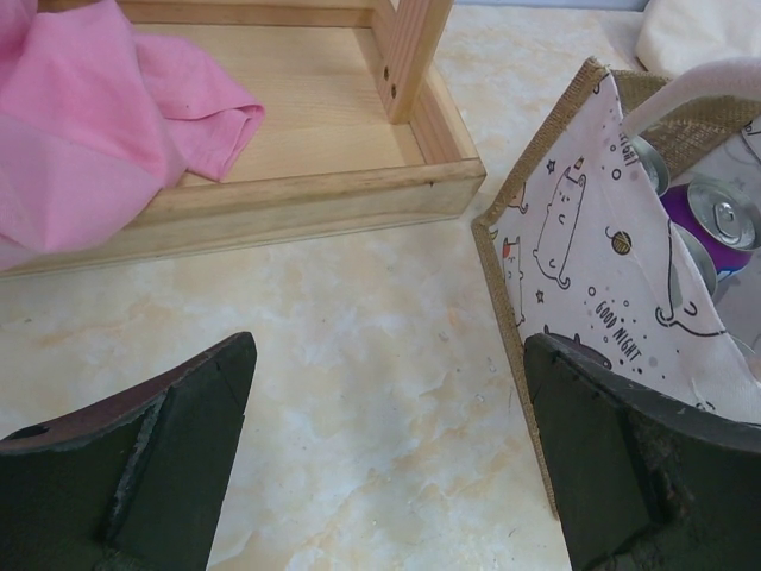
L/R offset from the fingertips to the purple can (inches; positive means right): 7.5
the purple can forward offset from fingertips along the approach axis (inches): 5.0
the pink garment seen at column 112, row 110 distance (gripper tips) (inches): 9.2
lens-to-white handle distance (inches): 5.6
